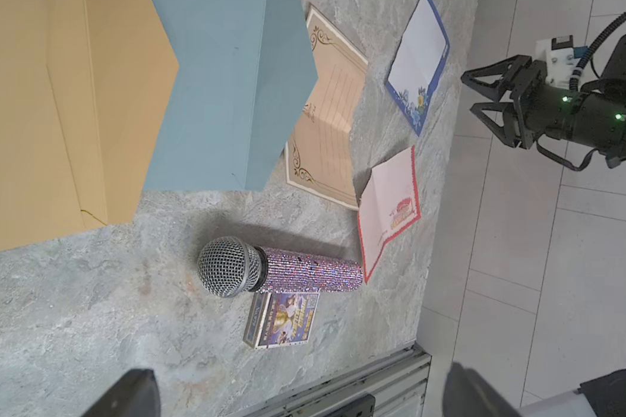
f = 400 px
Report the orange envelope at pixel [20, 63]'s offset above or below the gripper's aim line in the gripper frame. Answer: Up: 2.6 cm.
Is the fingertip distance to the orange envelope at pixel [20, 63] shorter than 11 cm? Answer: No.
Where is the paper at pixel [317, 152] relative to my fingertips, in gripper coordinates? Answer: Right: 1.6 cm, then down: 10.4 cm, then forward: 32.9 cm.
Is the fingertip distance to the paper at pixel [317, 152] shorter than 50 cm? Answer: Yes.
